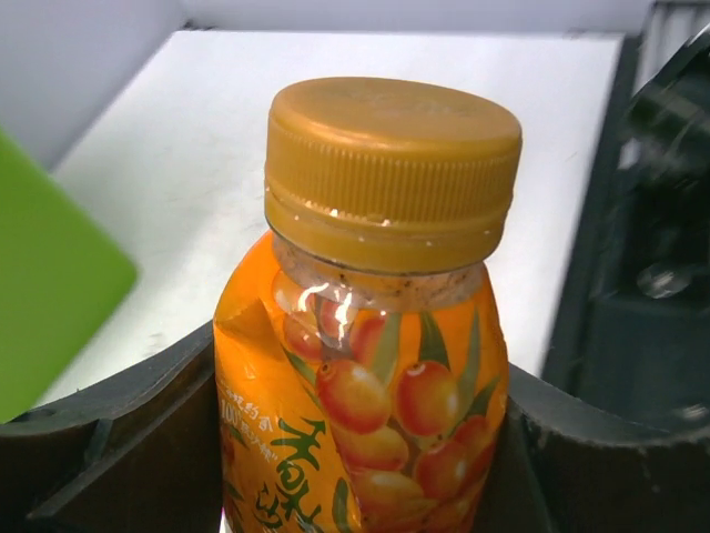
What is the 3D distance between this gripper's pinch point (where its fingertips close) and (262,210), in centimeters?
41.9

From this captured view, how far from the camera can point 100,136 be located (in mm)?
714

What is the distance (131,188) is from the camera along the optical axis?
0.629 meters

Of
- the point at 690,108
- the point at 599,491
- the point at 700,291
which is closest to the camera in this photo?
the point at 599,491

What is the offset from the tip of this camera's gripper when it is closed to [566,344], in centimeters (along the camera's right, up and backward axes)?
(17.6, -4.4, -23.6)

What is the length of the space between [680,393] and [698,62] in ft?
0.749

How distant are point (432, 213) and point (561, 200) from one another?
1.443 ft

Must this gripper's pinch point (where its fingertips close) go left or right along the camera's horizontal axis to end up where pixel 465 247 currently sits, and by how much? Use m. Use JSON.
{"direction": "right", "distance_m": 0.021}

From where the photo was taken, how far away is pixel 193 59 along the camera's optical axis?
76.6cm

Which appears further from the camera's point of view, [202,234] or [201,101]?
[201,101]

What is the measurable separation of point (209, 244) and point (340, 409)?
494 mm

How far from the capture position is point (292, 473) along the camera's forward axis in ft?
0.278

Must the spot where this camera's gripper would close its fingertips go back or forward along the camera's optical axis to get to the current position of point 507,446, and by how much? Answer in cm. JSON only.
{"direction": "back", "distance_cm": 6.6}

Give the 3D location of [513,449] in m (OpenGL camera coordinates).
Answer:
(0.027, -0.031, -0.081)

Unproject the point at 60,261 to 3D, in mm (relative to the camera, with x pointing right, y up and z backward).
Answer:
(-276, 5, -447)

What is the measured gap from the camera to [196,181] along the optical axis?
1.981 feet

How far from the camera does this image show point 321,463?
3.20 inches

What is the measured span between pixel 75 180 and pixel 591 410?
74.5 centimetres

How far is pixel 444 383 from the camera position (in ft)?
0.246

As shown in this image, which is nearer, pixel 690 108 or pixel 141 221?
pixel 690 108

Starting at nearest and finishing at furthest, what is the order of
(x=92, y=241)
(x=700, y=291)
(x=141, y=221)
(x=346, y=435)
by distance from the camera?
1. (x=346, y=435)
2. (x=700, y=291)
3. (x=92, y=241)
4. (x=141, y=221)

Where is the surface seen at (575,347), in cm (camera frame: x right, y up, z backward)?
(17.7, -6.5, -38.3)

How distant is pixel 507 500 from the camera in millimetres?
82

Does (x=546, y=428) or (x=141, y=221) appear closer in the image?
(x=546, y=428)

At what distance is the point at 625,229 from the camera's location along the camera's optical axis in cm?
41.7

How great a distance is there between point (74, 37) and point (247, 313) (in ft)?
2.623
